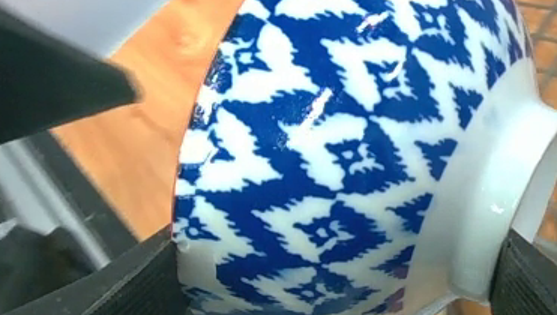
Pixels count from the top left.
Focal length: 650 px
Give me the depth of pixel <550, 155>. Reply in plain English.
I'd estimate 13.5 centimetres.
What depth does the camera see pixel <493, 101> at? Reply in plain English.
The camera is 12.3 centimetres from pixel <493, 101>.
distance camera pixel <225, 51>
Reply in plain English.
Close to 11.7 centimetres.
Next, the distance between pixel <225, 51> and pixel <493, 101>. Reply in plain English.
I'd say 5.2 centimetres.
